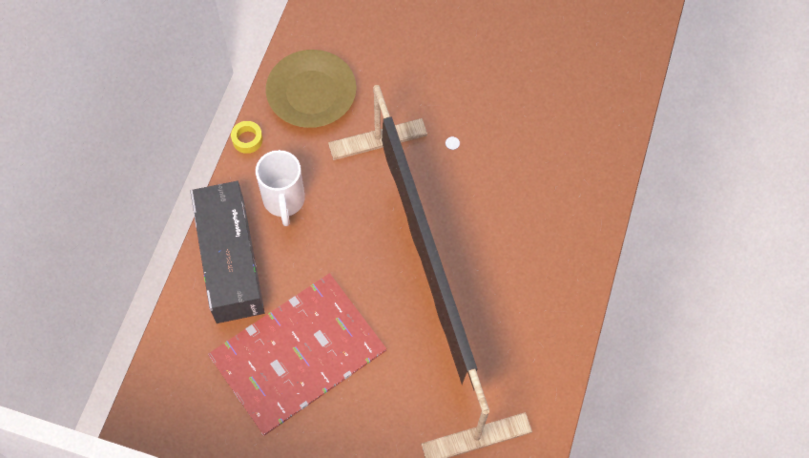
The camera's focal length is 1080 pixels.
**How far away from the viewer does the book near [297, 353] sit?**
1.61 m.

**Which one is more distant from the lens: the plate near [310, 88] or point [212, 156]?**
Point [212, 156].

**How far off is point [281, 134] from whoever took this picture?**
1.77 m.

**I wonder if point [128, 328] is further away from the camera than the mug near [280, 176]. Yes or no?**
Yes.

**Checking: how far is point [504, 421] from my camera right now?**
1.57 m.

**Find the depth of point [238, 189].**
1.65 m.

